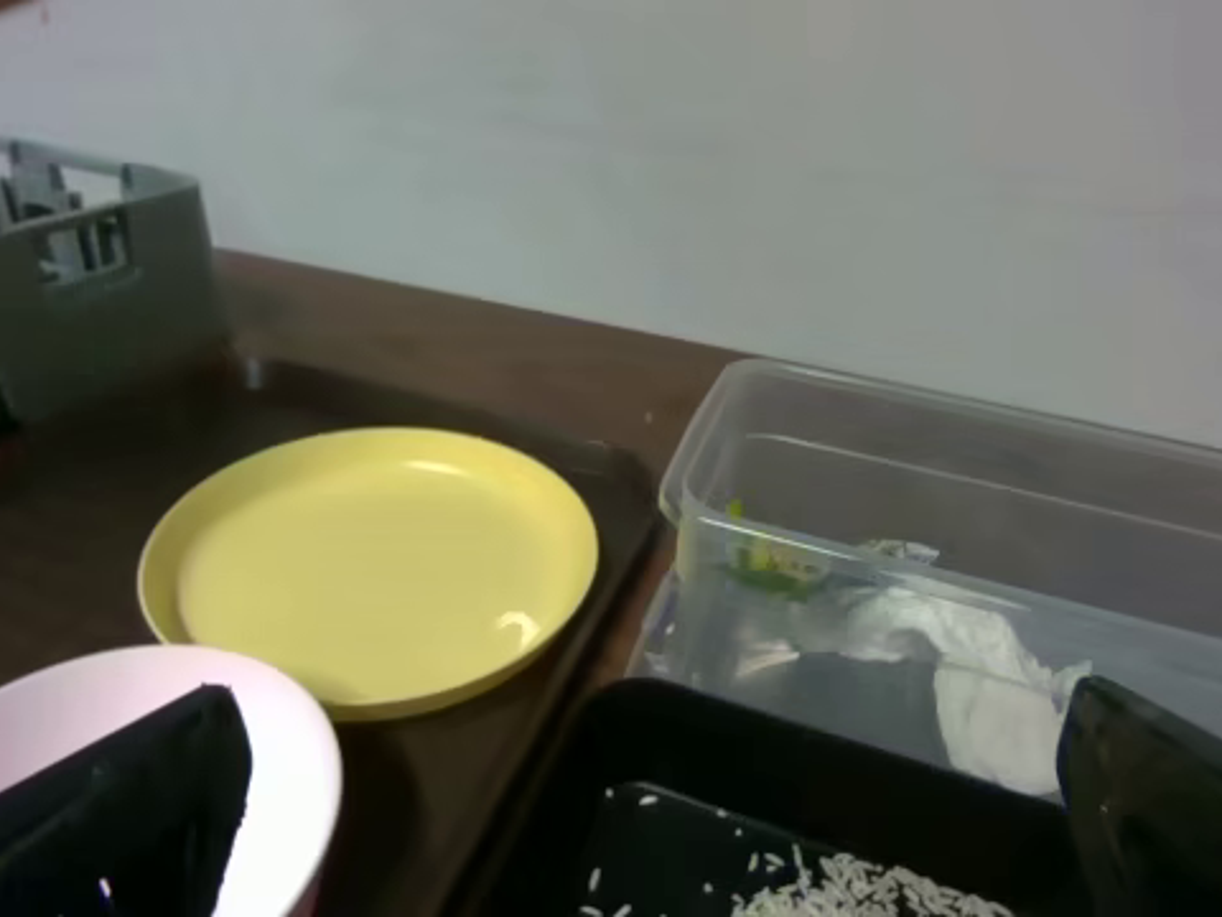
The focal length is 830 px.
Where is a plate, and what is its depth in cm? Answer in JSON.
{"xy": [375, 559], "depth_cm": 36.8}
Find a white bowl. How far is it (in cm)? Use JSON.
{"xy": [75, 701], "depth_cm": 24.0}
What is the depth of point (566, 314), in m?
0.65
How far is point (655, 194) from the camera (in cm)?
58.9
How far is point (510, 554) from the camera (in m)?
0.38
